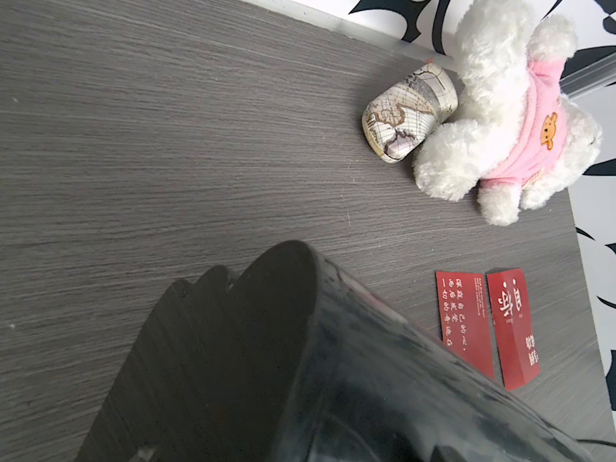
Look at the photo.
1. Tell me how wide the patterned roll at pixel column 404, row 114 is. (Unit: centimetres)
6.1 cm
2. Say the depth of the patterned roll at pixel column 404, row 114. (Unit: centimetres)
36.9 cm
